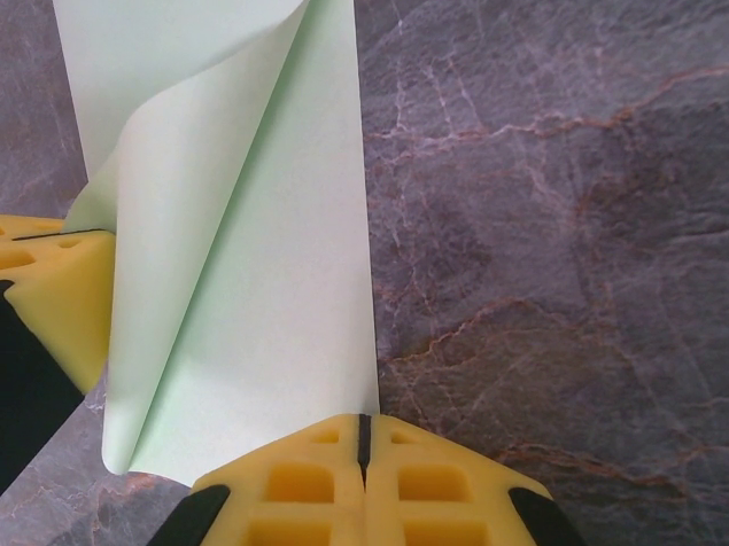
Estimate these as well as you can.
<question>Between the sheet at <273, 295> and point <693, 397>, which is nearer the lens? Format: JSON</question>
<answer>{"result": "point <693, 397>"}</answer>
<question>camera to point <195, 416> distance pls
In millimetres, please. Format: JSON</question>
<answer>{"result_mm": 123}</answer>
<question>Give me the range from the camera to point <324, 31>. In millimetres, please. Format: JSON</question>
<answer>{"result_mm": 84}</answer>
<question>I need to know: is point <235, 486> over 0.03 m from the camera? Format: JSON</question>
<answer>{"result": true}</answer>
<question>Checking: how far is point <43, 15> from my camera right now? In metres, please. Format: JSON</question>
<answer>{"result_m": 0.135}</answer>
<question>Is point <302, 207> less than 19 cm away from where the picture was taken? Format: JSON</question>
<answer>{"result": true}</answer>
